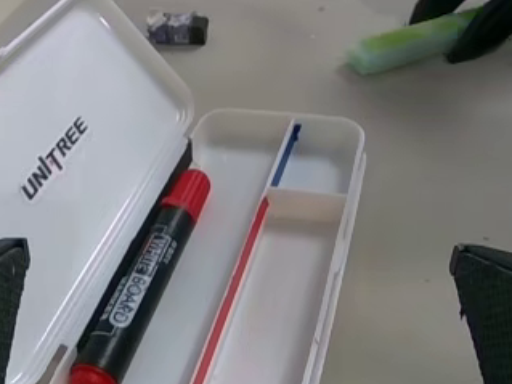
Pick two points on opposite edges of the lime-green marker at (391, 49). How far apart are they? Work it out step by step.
Real size ≈ 7.2 cm
Edges: (347, 62), (464, 29)
Size in pixels = sqrt((464 - 347)^2 + (62 - 29)^2) = 122 px
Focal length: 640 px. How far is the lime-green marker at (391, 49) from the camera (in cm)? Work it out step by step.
Distance from the camera = focal length * real size / size in pixels = 640 * 7.2 / 122 = 37.8 cm
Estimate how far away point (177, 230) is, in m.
0.267
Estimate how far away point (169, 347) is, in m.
0.250
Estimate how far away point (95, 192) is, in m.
0.260
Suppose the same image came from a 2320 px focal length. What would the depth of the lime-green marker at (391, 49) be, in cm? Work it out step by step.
Distance from the camera = focal length * real size / size in pixels = 2320 * 7.2 / 122 = 136.9 cm
